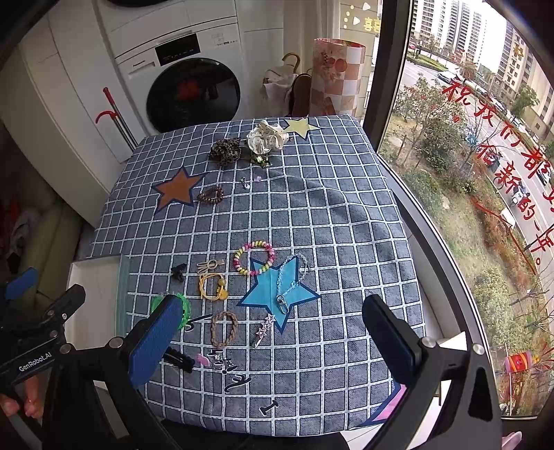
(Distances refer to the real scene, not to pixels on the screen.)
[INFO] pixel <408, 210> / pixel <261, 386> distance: 96.5 cm
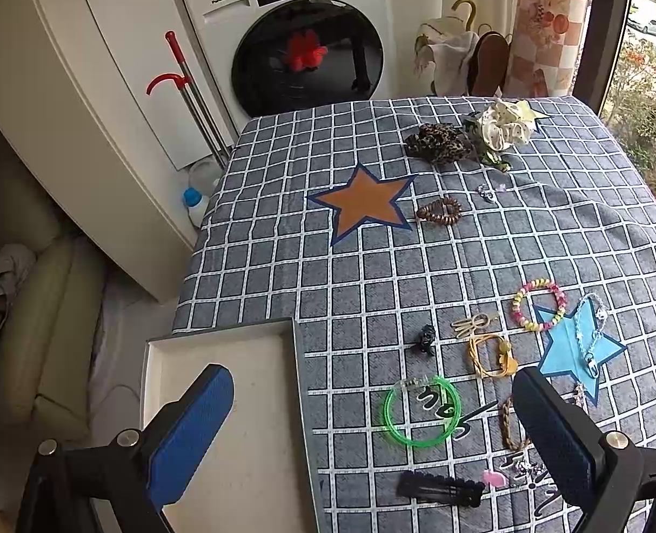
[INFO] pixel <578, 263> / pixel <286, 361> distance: 39.3 cm
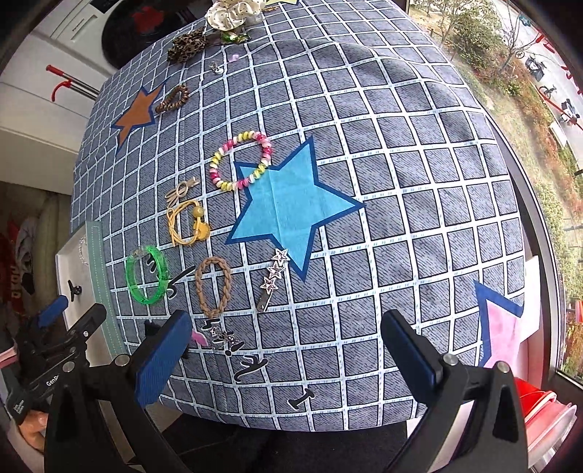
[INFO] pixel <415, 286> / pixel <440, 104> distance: 20.8 cm
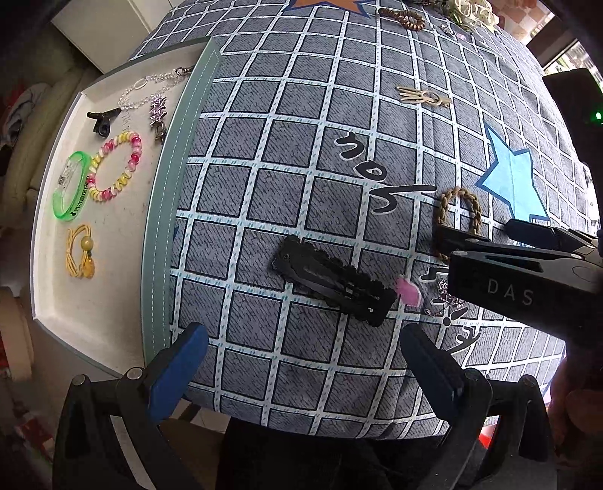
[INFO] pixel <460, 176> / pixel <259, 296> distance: 18.9 cm
